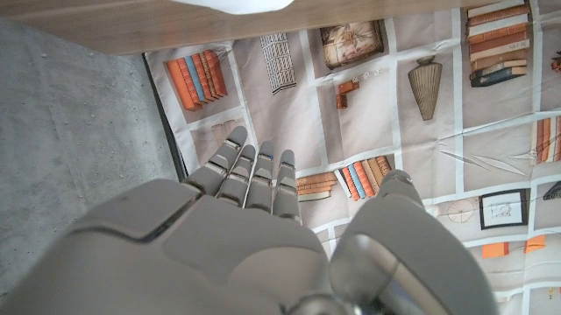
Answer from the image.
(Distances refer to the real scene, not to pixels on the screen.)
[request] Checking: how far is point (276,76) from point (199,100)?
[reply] 20.4 centimetres
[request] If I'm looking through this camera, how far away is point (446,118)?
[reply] 48.0 centimetres
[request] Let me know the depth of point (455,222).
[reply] 53.5 centimetres
